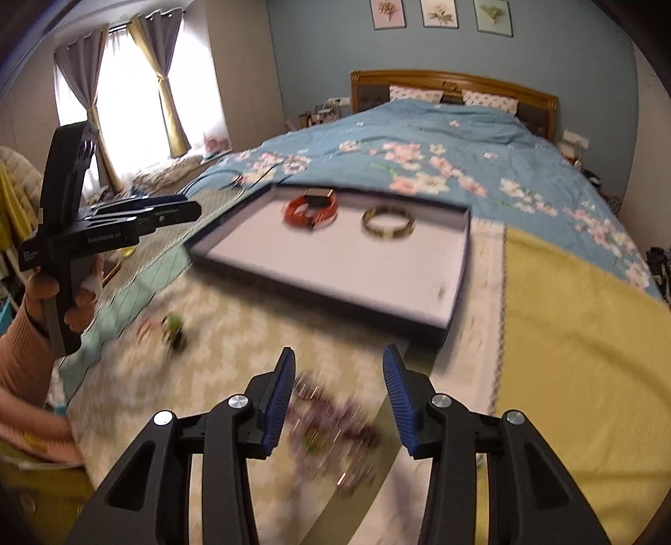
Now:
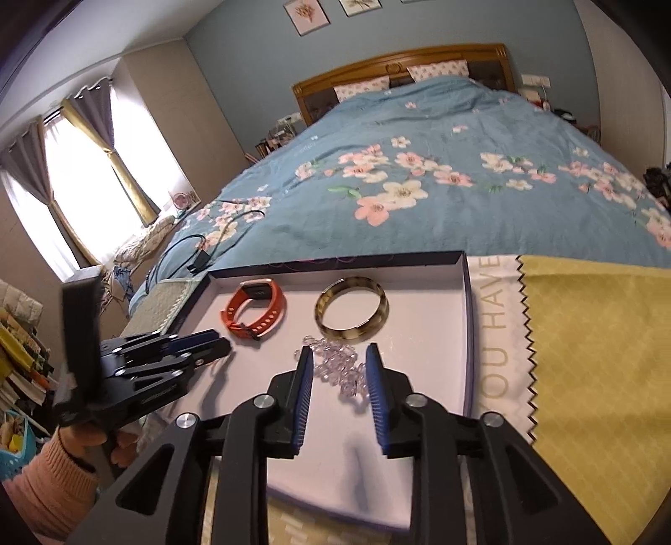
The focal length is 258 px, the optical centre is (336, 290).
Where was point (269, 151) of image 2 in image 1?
[311, 124]
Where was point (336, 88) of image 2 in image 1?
[392, 87]
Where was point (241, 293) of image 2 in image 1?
[302, 198]
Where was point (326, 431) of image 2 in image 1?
[362, 282]
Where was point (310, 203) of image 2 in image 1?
[353, 169]
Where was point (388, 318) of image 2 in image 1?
[413, 234]
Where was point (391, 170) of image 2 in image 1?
[424, 165]
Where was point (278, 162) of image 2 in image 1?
[322, 134]
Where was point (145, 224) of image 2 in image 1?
[172, 156]
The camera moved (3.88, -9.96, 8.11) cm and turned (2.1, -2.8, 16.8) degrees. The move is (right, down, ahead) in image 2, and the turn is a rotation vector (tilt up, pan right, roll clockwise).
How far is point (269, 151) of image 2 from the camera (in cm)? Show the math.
Same point in image 1: (311, 124)
Lens distortion: too large to triangulate
Depth by eye ≈ 210.3 cm
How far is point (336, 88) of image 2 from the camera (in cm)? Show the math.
Same point in image 1: (392, 87)
Lens distortion: too large to triangulate
Depth by eye ≈ 157.3 cm
